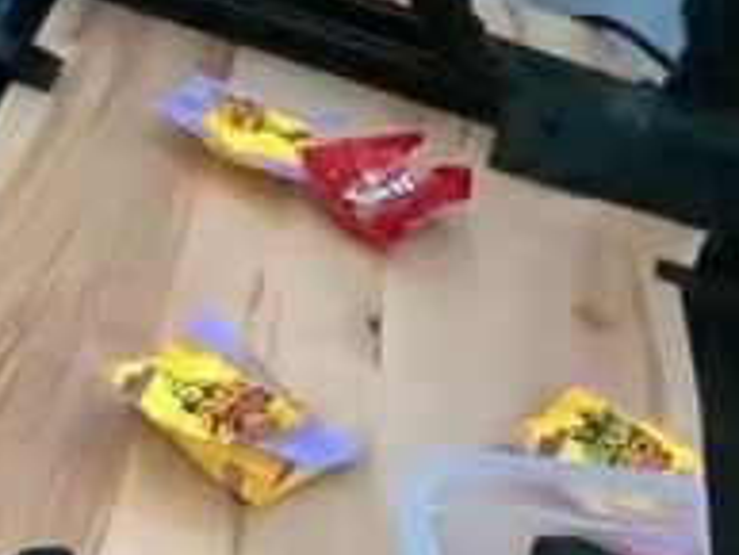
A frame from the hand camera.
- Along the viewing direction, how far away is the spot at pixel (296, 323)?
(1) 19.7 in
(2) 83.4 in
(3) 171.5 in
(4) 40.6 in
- (1)
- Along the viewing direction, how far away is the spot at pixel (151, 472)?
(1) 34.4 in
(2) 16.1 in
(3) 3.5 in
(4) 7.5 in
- (2)
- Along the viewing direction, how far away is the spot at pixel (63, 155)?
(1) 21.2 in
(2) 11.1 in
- (1)
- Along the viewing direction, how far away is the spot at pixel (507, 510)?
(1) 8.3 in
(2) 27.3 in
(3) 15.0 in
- (3)
